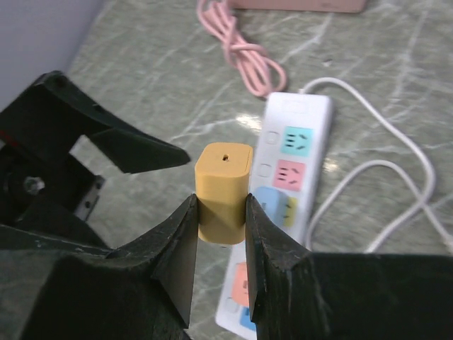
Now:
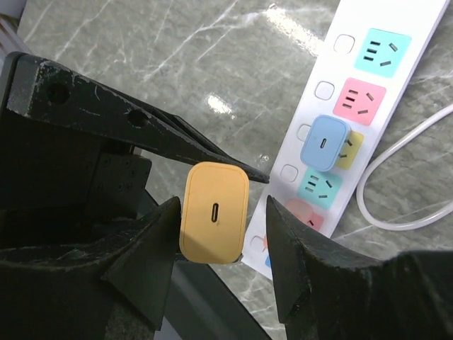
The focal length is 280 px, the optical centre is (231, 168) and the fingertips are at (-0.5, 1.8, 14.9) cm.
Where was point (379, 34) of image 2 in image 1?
[292, 129]
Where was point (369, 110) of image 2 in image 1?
[297, 180]
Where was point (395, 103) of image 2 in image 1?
[315, 173]
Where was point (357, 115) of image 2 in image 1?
[290, 185]
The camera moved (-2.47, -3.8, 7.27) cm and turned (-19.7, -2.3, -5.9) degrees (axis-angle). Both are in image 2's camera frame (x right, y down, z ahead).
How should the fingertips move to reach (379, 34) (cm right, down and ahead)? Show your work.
Match in image 1: (292, 129)
Lens distortion: small
With the camera's turn undone = (292, 129) rotated by (19.7, 2.3, 5.9) degrees = (321, 29)
Disparity in x = 321 - 379 = -58 px
Pixels from centre = 321 - 231 = 90 px
Depth = (focal length × move right - pixels from centre × move ahead) / disparity = (280 × (-2.47) - 90 × 7.27) / (-58) = (-691.6 - 654.3) / (-58) = -1345.9 / (-58) = 23.2 cm
Right of the camera ≈ 12.4 cm
Down from the camera ≈ -11.3 cm
Offset = (right, down, depth) - fingertips = (12.4, -11.3, 23.2) - (-0.5, 1.8, 14.9) = (12.9, -13.1, 8.3) cm
Would closing now pinch that exact spot? no
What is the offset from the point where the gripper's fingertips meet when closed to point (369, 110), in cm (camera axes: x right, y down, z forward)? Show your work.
Match in image 1: (297, 180)
Lens distortion: small
With the camera's turn undone = (297, 180) rotated by (19.7, 2.3, 5.9) degrees = (316, 89)
Disparity in x = 316 - 369 = -53 px
Pixels from centre = 316 - 231 = 85 px
Depth = (focal length × move right - pixels from centre × move ahead) / disparity = (280 × (-2.47) - 85 × 7.27) / (-53) = (-691.6 - 617.95) / (-53) = -1309.55 / (-53) = 24.7 cm
Right of the camera ≈ 12.3 cm
Down from the camera ≈ -5.2 cm
Offset = (right, down, depth) - fingertips = (12.3, -5.2, 24.7) - (-0.5, 1.8, 14.9) = (12.8, -7.0, 9.8) cm
Would closing now pinch that exact spot? no
